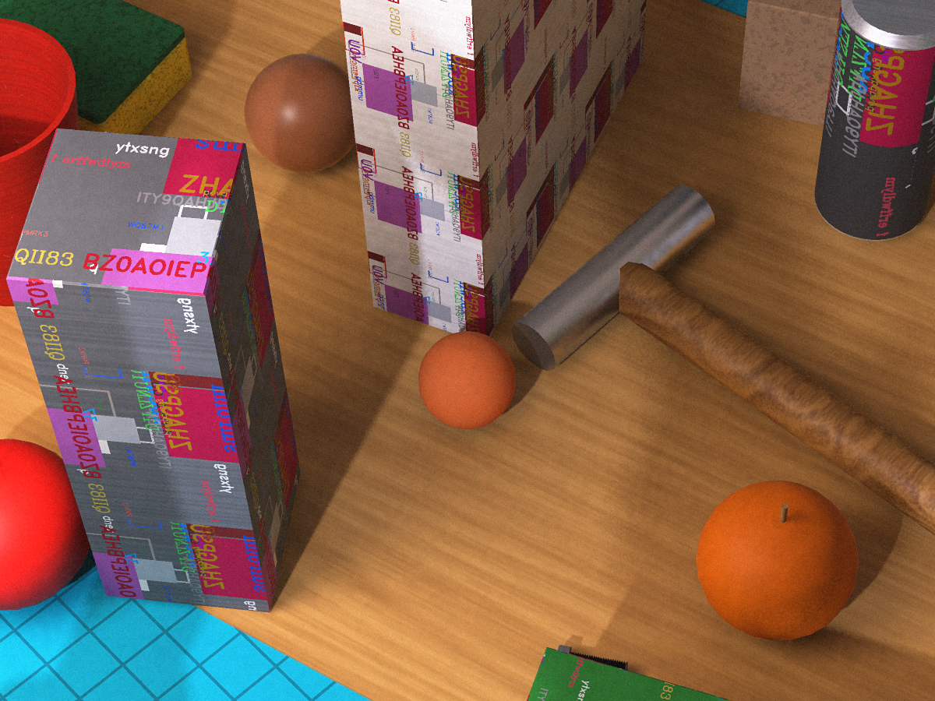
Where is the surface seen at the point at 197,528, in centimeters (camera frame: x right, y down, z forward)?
(-10.7, 7.1, 88.5)

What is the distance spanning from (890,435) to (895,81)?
0.152 m

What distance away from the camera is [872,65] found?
0.951 metres

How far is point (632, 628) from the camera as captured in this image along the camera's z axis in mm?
922

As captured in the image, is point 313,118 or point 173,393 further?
point 313,118

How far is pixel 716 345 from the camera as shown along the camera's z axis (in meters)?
0.979

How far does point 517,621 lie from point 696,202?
0.224 metres

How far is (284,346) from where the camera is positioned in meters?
1.017

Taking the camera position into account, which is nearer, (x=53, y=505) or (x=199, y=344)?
(x=199, y=344)

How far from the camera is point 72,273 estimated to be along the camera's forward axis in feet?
2.524

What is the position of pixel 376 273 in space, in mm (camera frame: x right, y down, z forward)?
(-41, -35, 1006)

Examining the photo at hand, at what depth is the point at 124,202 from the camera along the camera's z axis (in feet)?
2.586

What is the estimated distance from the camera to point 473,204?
36.91 inches

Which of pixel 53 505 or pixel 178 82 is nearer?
pixel 53 505

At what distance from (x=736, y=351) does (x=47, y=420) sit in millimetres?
308

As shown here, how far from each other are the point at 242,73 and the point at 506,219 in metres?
0.210

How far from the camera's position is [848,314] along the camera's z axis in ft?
3.339
